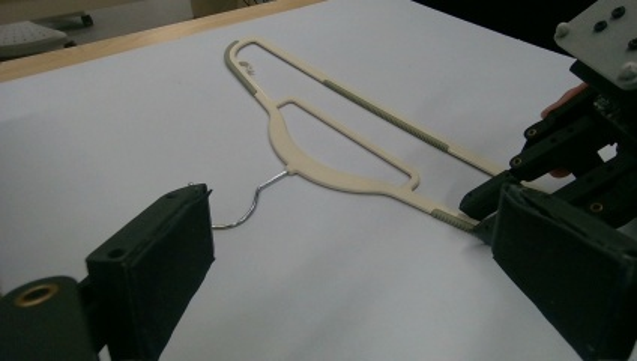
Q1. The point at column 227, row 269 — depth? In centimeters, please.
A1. 19.3

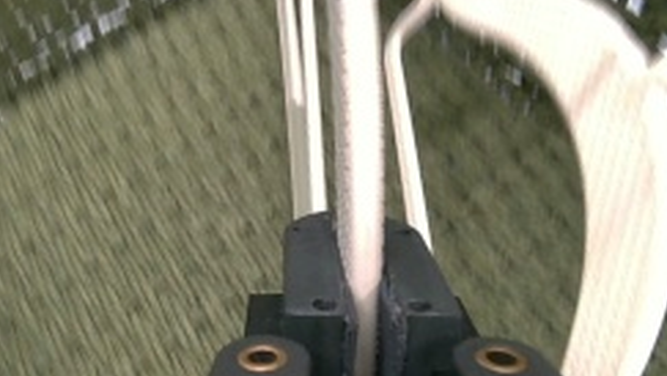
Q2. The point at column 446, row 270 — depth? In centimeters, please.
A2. 21.6

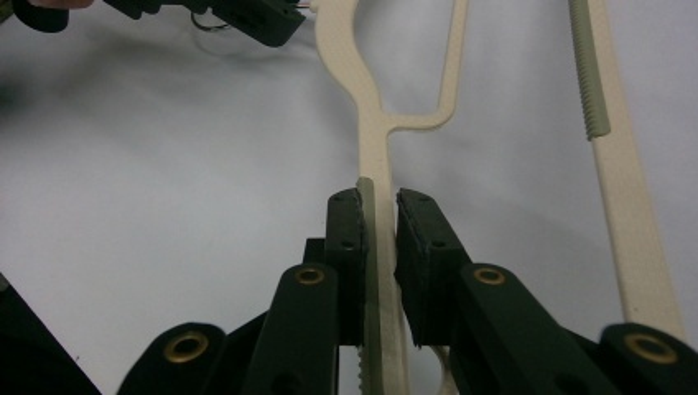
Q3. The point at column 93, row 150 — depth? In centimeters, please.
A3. 19.4

